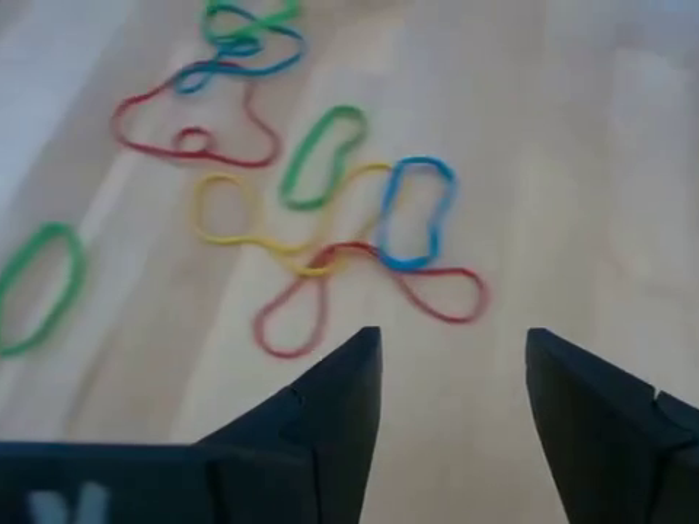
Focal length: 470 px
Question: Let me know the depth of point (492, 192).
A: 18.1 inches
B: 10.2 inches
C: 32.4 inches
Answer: B

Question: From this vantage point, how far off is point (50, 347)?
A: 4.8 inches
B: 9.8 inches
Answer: B

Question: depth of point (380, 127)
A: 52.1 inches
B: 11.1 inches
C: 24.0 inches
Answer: B

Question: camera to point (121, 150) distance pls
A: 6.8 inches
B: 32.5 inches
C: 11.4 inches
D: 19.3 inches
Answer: C

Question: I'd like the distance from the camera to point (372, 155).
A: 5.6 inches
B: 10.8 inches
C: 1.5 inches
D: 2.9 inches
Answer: B

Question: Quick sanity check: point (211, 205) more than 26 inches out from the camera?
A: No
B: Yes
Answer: A

